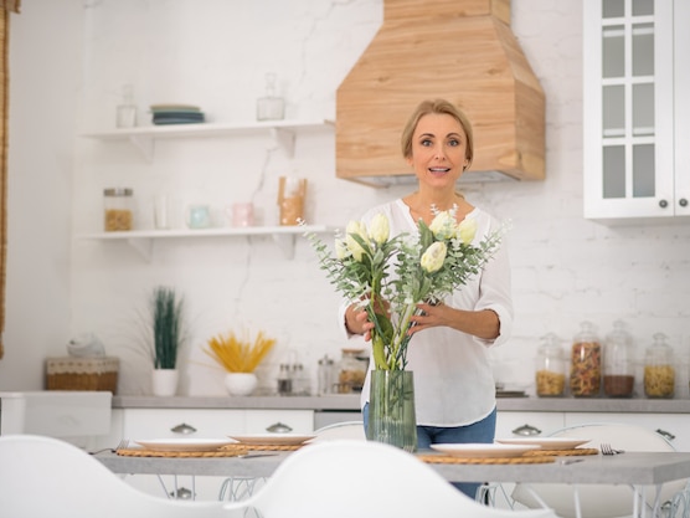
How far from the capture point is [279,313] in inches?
209

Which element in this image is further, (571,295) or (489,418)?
(571,295)

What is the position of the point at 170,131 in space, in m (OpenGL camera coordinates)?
(-0.74, 0.54, -5.31)

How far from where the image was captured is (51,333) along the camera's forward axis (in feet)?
18.1

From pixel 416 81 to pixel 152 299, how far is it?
162 centimetres

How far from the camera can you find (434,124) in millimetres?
2829

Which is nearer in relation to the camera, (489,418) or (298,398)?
(489,418)

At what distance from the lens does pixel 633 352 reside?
473 cm

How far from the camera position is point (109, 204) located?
547 centimetres

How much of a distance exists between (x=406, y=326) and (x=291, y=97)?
2984 millimetres

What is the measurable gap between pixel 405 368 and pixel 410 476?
852 mm

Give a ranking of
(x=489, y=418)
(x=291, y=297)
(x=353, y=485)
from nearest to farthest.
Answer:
(x=353, y=485)
(x=489, y=418)
(x=291, y=297)

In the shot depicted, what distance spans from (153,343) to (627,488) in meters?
2.72

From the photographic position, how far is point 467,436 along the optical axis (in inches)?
112

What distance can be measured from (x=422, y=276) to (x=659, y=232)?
8.25ft

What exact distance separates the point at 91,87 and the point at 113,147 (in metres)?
0.31

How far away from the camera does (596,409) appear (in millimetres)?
4267

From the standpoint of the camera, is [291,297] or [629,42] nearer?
[629,42]

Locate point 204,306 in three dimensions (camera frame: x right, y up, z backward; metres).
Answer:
(-0.61, -0.20, -5.44)

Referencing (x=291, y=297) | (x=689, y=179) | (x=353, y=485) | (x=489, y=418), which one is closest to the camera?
(x=353, y=485)

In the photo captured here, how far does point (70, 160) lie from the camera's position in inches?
222

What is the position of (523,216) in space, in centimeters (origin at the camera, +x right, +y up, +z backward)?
(70, 17, -493)

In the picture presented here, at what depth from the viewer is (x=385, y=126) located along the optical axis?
15.5ft
